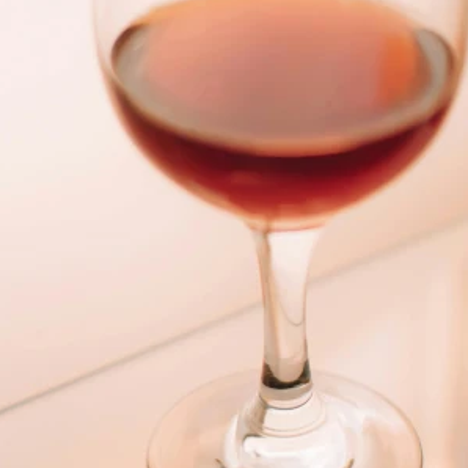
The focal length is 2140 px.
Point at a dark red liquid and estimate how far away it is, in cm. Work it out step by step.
Location: (281, 98)
Edges: (109, 88), (448, 101)
Size in pixels = √((448 − 109)² + (101 − 88)²) = 339 px
Actual size ≈ 7.0 cm
Depth = focal length × actual size / size in pixels = 2140 × 7.0 / 339 = 44.2 cm
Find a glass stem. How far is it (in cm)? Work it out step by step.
Location: (285, 316)
Edges: (285, 231), (285, 409)
Size in pixels = 409 − 231 = 178 px
Actual size ≈ 4.1 cm
Depth = focal length × actual size / size in pixels = 2140 × 4.1 / 178 = 49.3 cm
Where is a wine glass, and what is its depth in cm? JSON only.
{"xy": [283, 123], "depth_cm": 43.3}
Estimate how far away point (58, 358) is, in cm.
55.3
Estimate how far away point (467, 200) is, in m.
0.628
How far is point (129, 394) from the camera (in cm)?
54.1
